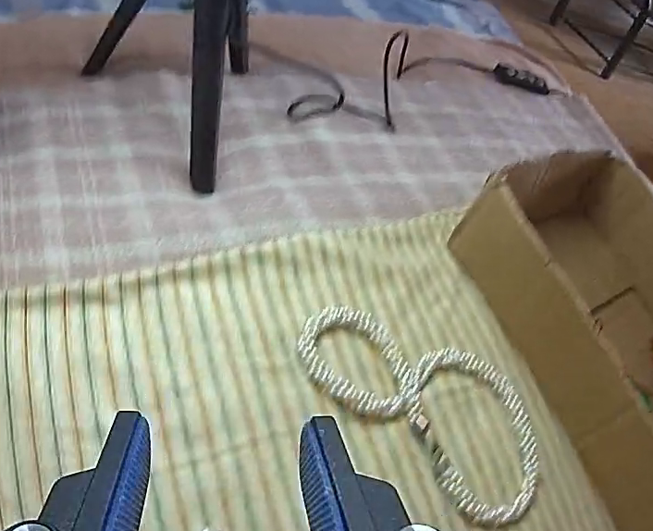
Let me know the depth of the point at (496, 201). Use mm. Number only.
310
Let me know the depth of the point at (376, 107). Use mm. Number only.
438
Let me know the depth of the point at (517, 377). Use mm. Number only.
313
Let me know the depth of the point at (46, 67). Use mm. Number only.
351
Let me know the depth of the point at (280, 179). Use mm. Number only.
352
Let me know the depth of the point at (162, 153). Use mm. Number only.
335
